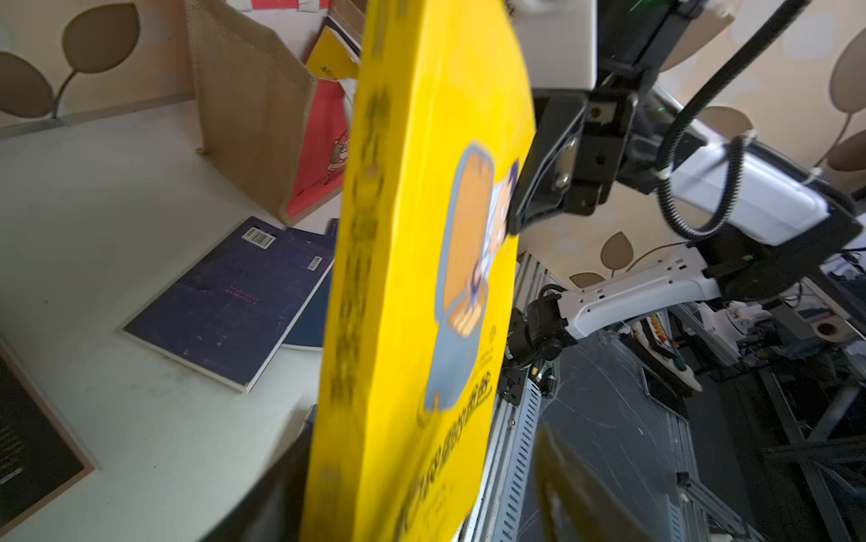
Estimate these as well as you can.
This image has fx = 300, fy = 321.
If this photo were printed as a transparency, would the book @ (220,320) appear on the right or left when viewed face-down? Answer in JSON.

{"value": "right"}

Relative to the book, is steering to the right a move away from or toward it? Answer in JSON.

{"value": "away from"}

